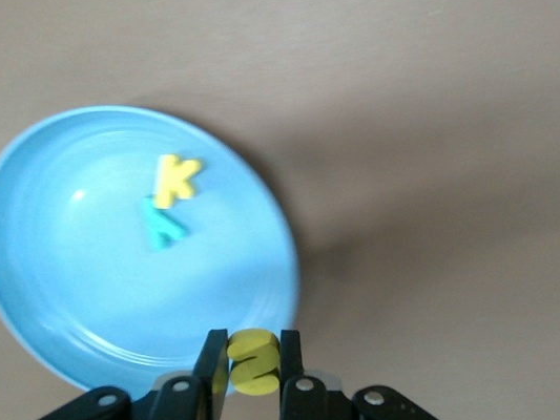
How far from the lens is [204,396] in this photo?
12.0cm

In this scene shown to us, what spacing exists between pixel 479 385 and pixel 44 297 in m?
0.296

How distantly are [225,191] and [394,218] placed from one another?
10.1cm

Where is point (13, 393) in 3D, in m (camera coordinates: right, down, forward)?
(-0.209, 0.143, 0.318)

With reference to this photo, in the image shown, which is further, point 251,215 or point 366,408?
point 251,215

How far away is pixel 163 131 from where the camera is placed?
0.226 m

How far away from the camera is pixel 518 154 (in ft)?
0.733

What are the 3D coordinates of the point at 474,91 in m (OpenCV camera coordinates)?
(0.104, -0.064, 0.216)

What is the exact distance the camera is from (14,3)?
0.750ft

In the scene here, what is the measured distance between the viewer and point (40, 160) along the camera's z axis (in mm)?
240

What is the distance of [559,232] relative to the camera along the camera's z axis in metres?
0.234

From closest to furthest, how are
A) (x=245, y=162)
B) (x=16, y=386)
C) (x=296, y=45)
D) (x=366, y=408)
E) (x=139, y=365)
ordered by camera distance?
(x=366, y=408), (x=296, y=45), (x=245, y=162), (x=139, y=365), (x=16, y=386)

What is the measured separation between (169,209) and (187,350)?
0.101 meters

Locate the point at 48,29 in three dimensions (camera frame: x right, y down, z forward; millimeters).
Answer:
(-134, -105, 231)

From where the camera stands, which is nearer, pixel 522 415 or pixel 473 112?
pixel 473 112

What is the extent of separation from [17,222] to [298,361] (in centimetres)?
21.3

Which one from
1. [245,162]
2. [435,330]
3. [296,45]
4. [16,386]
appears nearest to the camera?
[296,45]

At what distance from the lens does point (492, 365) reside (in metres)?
0.265

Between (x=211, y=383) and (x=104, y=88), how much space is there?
0.613 ft

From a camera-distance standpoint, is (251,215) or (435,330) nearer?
(251,215)

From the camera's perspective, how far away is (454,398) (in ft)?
0.905

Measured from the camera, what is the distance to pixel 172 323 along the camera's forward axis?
0.275 metres

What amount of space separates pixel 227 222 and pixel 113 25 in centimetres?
13.0
